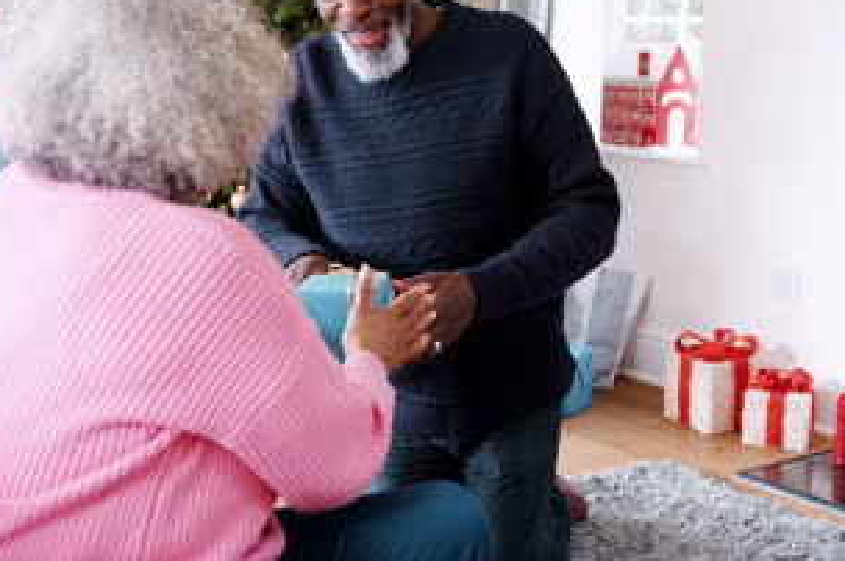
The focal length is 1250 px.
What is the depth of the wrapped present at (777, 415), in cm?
350.6
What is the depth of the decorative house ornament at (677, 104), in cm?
418.8
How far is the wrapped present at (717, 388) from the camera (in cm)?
369.1
